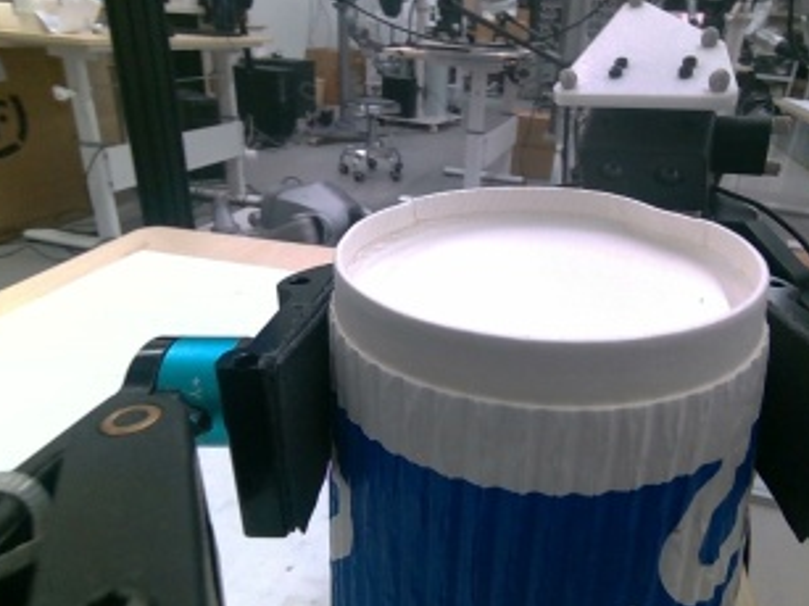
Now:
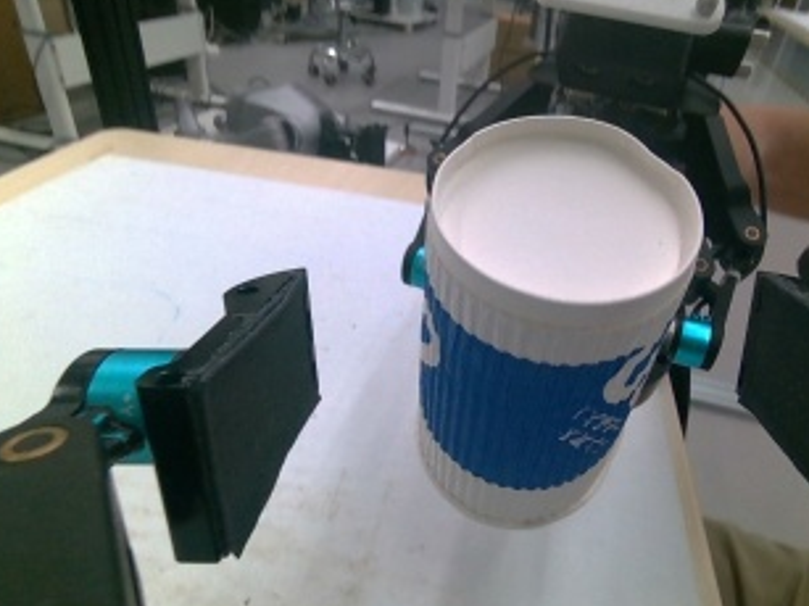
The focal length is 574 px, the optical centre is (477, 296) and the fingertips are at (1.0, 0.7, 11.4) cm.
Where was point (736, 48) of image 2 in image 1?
[758, 138]
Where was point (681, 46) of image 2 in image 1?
[702, 130]
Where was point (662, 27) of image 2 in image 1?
[678, 109]
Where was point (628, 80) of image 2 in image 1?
[651, 171]
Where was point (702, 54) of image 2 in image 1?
[725, 144]
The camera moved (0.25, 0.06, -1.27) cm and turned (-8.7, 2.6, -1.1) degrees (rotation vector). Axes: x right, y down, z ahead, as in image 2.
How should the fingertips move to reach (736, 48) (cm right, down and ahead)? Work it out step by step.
In image 1: (758, 138)
Lens distortion: small
With the camera's turn undone = (758, 138) rotated by (8.7, -2.6, 1.1) degrees = (744, 50)
Parallax in x = 744 - 736 = 8 px, too small to triangulate
Estimated depth ≈ 18.0 cm
Right of the camera = (x - centre x) · depth / focal length = (736 - 477) · 18.0 / 574 = 8.1 cm
Down from the camera = (y - centre y) · depth / focal length = (48 - 296) · 18.0 / 574 = -7.8 cm
Offset = (right, down, depth) - fingertips = (8.1, -7.8, 18.0) - (1.0, 0.7, 11.4) = (7.1, -8.5, 6.6) cm
Between the fingers? no
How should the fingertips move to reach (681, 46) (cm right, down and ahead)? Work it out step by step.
In image 1: (702, 130)
Lens distortion: small
With the camera's turn undone = (702, 130) rotated by (8.7, -2.6, 1.1) degrees = (688, 39)
Parallax in x = 688 - 681 = 7 px, too small to triangulate
Estimated depth ≈ 17.5 cm
Right of the camera = (x - centre x) · depth / focal length = (681 - 477) · 17.5 / 574 = 6.2 cm
Down from the camera = (y - centre y) · depth / focal length = (46 - 296) · 17.5 / 574 = -7.6 cm
Offset = (right, down, depth) - fingertips = (6.2, -7.6, 17.5) - (1.0, 0.7, 11.4) = (5.2, -8.3, 6.1) cm
Between the fingers? no
